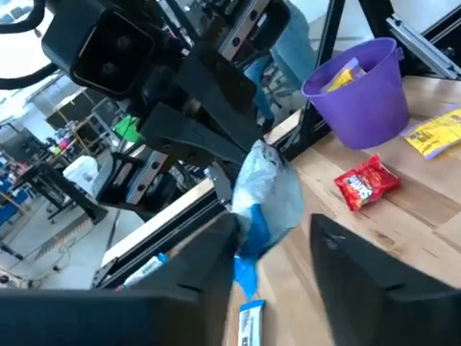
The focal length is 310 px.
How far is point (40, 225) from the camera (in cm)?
523.8
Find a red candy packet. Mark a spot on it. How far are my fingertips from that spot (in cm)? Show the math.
Where the fingertips would meet: at (276, 229), depth: about 11.0 cm
Red candy packet: at (368, 181), depth: about 40.6 cm
Ahead = object depth - fingertip depth = 40.6 - 11.0 = 29.6 cm
Right of the fingertips: about 14.7 cm
Down from the fingertips: about -1.2 cm
Distance = sqrt(ahead^2 + right^2 + down^2) = sqrt(29.6^2 + 14.7^2 + (-1.2)^2) = 33.1 cm
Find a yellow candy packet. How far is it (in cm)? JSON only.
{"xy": [455, 126], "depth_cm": 38.8}
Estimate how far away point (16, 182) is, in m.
4.74
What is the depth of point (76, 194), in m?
4.32
